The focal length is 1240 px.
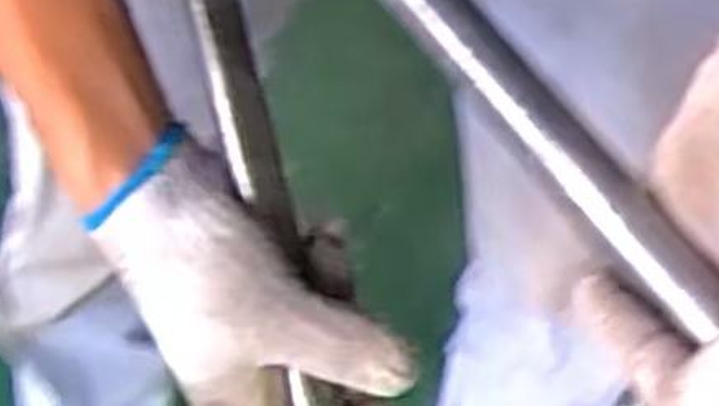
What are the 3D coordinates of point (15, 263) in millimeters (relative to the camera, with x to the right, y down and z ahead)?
(-208, 37, 746)

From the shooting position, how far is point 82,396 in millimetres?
835

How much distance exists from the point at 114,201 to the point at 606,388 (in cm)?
44.1

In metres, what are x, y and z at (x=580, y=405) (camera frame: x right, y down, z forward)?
(0.144, 0.132, 0.808)

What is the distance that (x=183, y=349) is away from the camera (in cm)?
47.6

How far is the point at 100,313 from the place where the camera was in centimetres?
80.4

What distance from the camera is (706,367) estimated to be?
1.243 feet

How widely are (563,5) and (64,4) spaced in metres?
0.262

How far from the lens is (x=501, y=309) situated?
79.0 cm

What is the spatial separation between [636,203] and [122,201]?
187mm

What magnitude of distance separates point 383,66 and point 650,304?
146.4 cm

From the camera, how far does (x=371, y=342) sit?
0.464 metres

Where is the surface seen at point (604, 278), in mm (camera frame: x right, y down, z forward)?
(82, 26, 418)

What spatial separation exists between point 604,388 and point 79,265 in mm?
343

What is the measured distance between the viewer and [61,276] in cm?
72.7

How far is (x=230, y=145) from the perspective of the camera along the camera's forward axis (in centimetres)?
48.6

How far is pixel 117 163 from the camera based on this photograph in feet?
1.526
